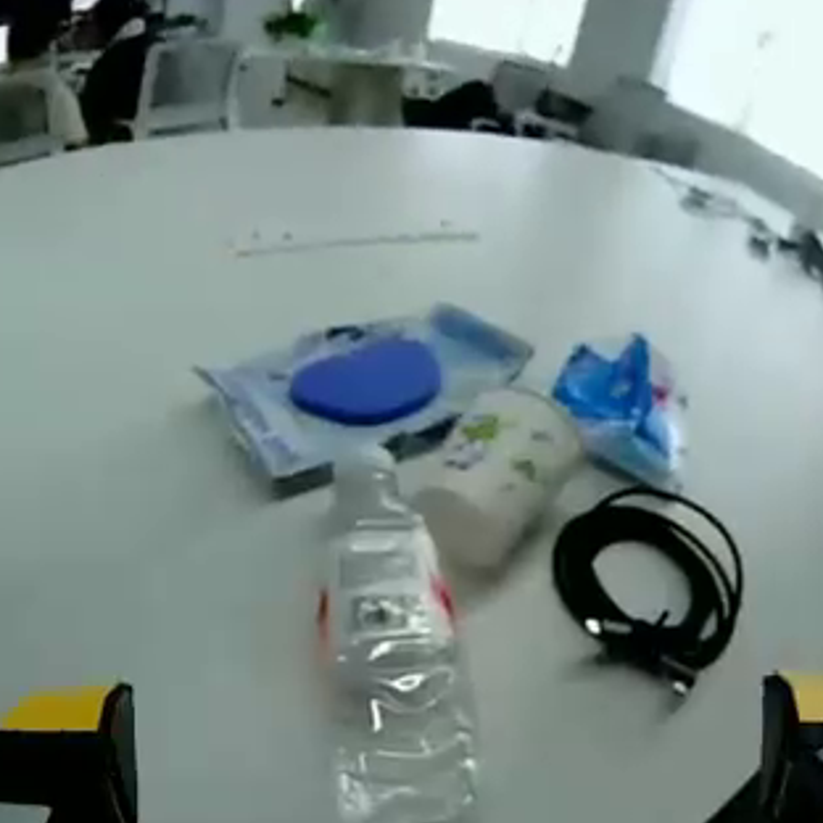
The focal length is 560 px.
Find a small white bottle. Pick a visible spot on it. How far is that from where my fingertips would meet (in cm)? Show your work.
Where the fingertips would meet: at (419, 666), depth ≈ 12.4 cm
Small white bottle: at (391, 644), depth ≈ 19.0 cm
Ahead = object depth − fingertip depth = 19.0 − 12.4 = 6.6 cm
Right of the fingertips ≈ -1.1 cm
Down from the fingertips ≈ 1.9 cm
Total distance = √(ahead² + right² + down²) = √(6.6² + (-1.1)² + 1.9²) = 7.0 cm
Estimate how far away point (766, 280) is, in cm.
78.2
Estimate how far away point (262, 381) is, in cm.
35.0
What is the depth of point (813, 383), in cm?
53.8
